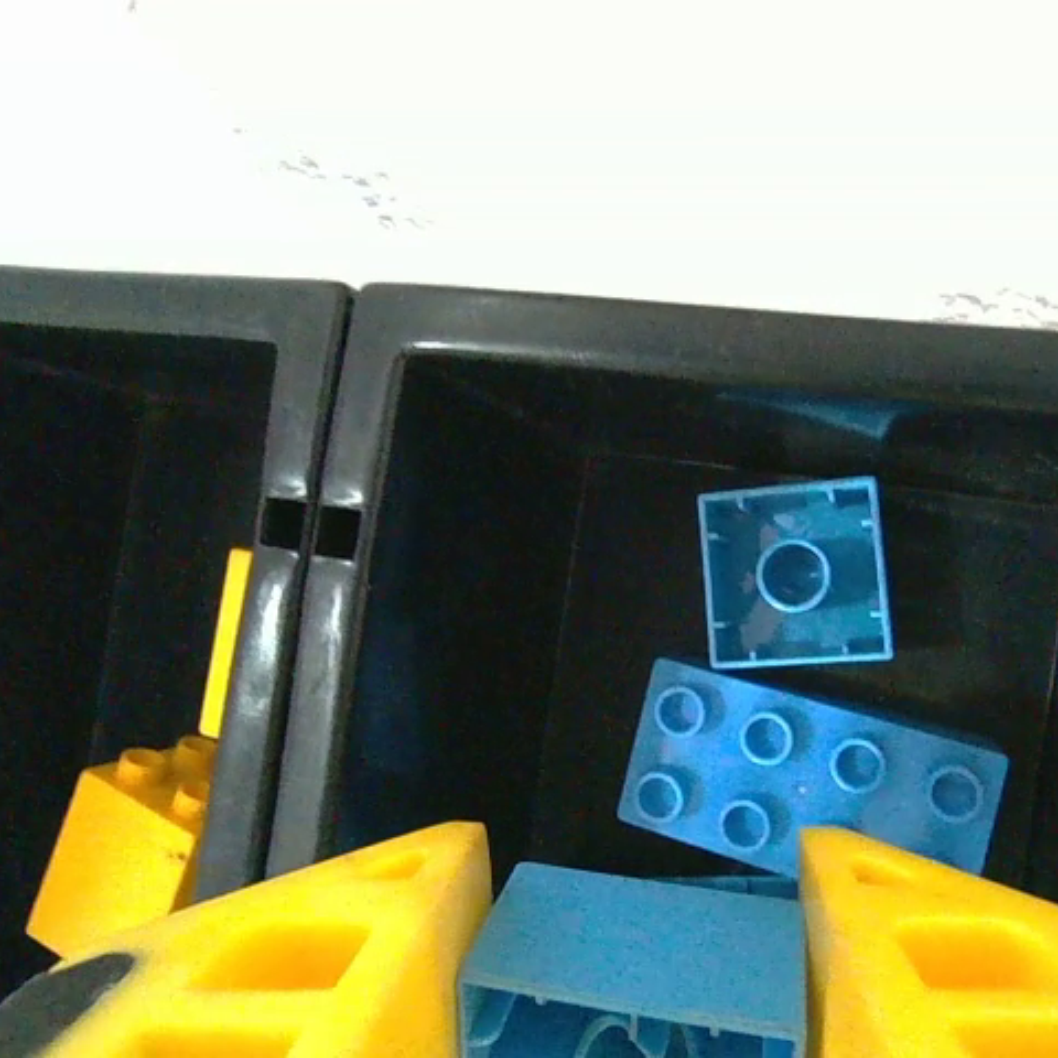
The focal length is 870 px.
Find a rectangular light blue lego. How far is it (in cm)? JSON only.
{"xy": [737, 761], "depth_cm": 15.5}
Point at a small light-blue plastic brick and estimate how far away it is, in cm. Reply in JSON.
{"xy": [792, 552], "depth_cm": 15.5}
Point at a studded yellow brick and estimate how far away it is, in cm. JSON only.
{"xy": [126, 847], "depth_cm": 17.7}
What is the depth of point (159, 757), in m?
0.187
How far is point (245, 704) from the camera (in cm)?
11.9
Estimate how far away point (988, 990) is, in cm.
6.0
